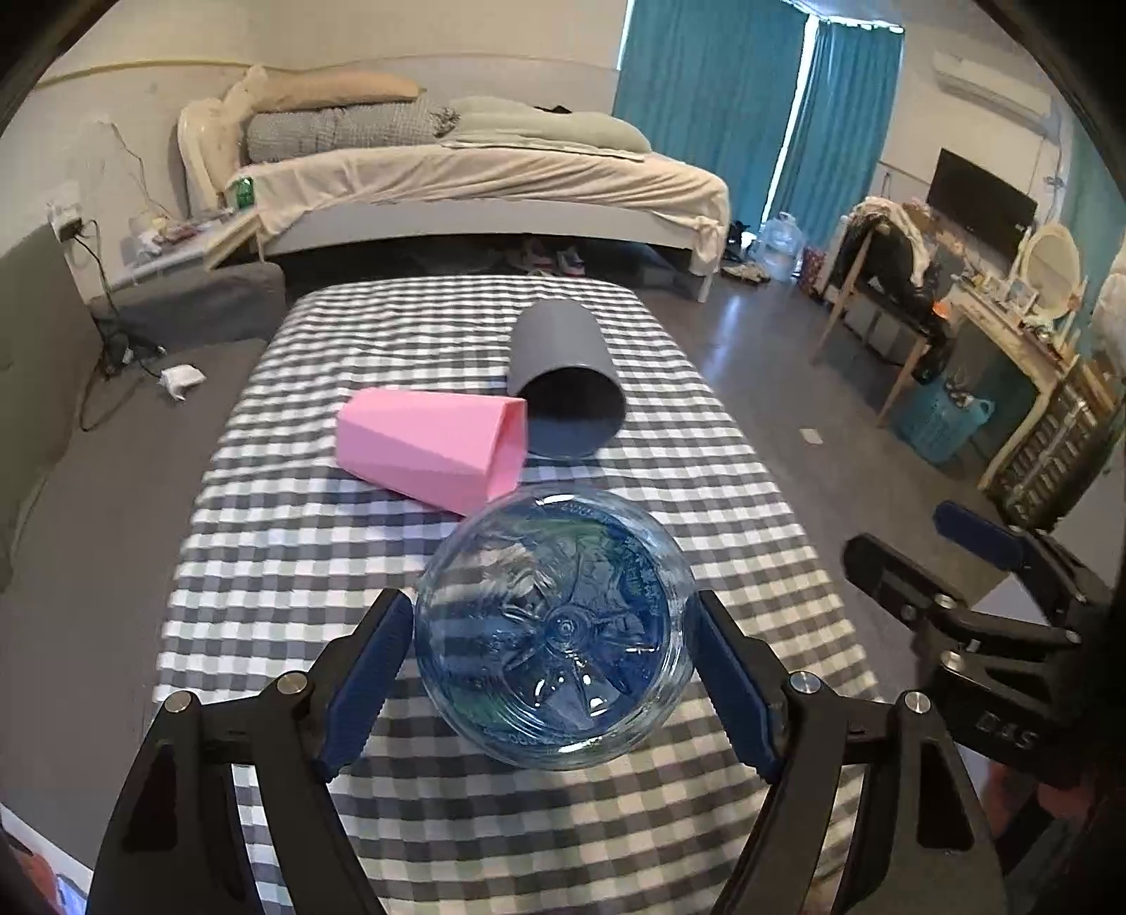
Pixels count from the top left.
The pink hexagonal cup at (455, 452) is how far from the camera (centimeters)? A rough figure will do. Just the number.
20

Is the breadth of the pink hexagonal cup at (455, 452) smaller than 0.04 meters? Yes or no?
no

